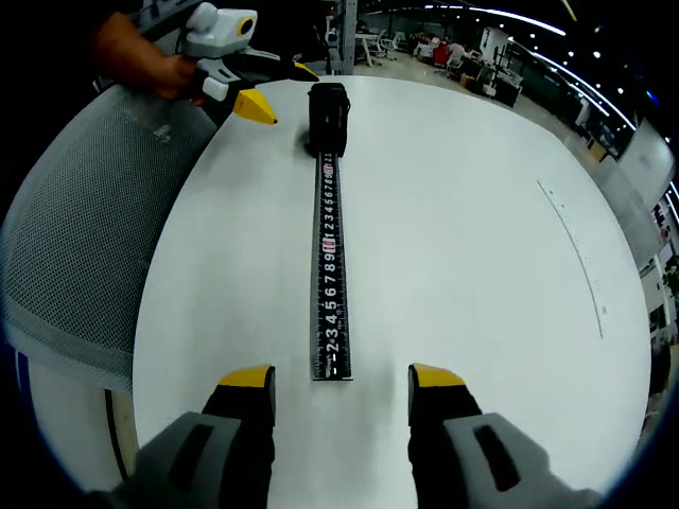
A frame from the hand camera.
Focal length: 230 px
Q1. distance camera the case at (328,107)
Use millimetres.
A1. 205 mm or so.

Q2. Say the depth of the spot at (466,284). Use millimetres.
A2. The spot at (466,284) sits about 179 mm away.

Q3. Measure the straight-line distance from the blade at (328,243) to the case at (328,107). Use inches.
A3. 6.2 in

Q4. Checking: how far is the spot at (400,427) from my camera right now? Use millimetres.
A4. Around 124 mm.

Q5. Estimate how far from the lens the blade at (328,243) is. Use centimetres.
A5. 18.1 cm, roughly.

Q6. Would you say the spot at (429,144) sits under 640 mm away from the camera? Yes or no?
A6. yes

